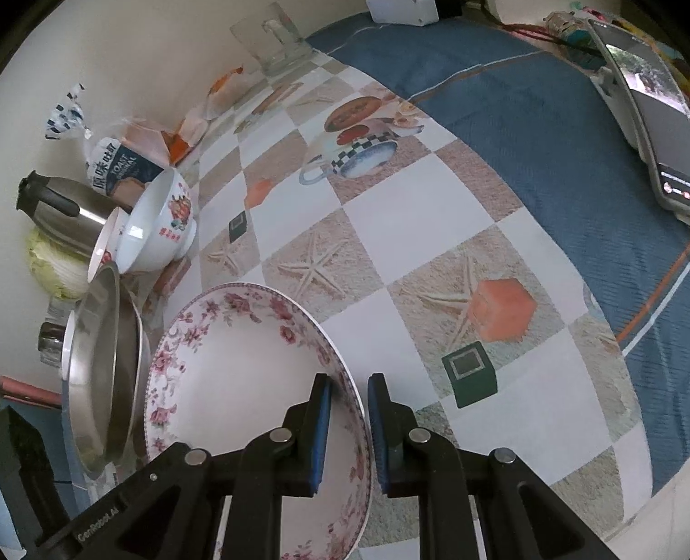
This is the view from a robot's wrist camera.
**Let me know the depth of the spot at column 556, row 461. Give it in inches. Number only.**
2.9

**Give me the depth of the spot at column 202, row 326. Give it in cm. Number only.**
16.5

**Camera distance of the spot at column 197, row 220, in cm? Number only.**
25.4

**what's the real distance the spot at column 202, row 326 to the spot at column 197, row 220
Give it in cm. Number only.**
13.9

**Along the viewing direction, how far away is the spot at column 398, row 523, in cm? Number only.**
9.1

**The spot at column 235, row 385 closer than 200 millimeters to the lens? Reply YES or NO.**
YES.

